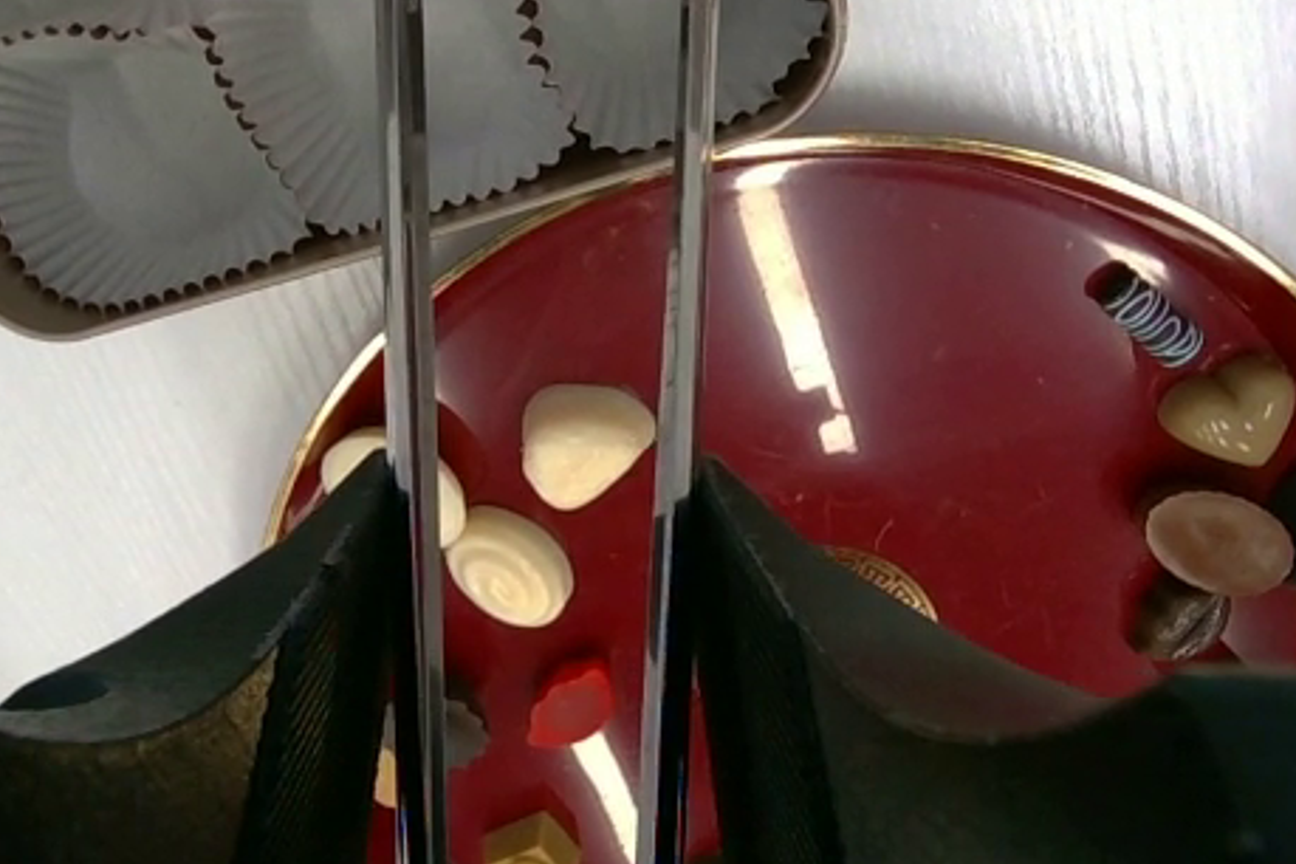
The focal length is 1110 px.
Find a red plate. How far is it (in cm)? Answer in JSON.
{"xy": [924, 393], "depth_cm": 27.7}
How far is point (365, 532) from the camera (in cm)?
11.4
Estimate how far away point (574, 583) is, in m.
0.308
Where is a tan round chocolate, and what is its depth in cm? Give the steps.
Location: (1215, 540)
Endpoints: (1149, 520), (1290, 567)
Size in pixels = sqrt((1290 - 1149)^2 + (567 - 520)^2) = 149 px
True size: about 3.6 cm
Distance = focal length * true size / size in pixels = 1110 * 3.6 / 149 = 26.8 cm
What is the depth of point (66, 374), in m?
0.298
